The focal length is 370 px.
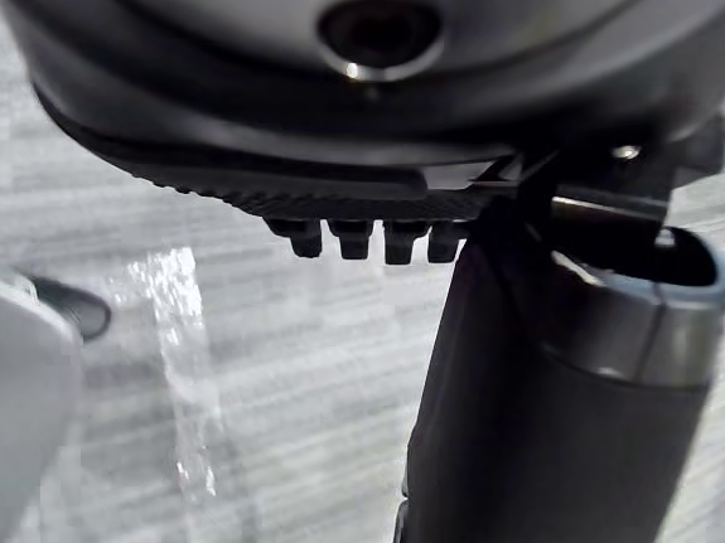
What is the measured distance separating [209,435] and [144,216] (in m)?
0.328

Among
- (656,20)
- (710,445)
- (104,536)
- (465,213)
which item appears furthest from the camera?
(710,445)

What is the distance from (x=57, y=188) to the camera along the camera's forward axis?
0.546 m

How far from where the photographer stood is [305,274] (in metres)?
0.607

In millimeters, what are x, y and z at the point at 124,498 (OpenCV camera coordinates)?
(-312, 298, 495)

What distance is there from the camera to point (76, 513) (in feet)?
1.576

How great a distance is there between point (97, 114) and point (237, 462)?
57.8 cm

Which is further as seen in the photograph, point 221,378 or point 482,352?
point 221,378

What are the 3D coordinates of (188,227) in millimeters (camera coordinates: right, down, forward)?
(-258, -64, 577)

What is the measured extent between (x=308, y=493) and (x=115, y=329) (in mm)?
358

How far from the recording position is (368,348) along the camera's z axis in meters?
0.607

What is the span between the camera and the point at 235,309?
0.571 meters

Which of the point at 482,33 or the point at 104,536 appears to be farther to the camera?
the point at 104,536

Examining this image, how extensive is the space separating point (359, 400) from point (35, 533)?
0.440m

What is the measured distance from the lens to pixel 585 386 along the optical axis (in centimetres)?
4.0

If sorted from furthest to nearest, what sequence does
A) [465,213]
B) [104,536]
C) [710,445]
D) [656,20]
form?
1. [710,445]
2. [104,536]
3. [465,213]
4. [656,20]

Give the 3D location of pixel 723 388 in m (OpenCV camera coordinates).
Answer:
(0.790, 0.257, 0.771)

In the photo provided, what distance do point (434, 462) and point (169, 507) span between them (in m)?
0.593

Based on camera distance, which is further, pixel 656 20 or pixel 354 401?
pixel 354 401

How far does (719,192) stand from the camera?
0.896 metres

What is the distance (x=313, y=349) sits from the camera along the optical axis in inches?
23.08

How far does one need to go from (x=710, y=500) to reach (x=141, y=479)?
1049 mm

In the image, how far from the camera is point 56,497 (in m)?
0.479
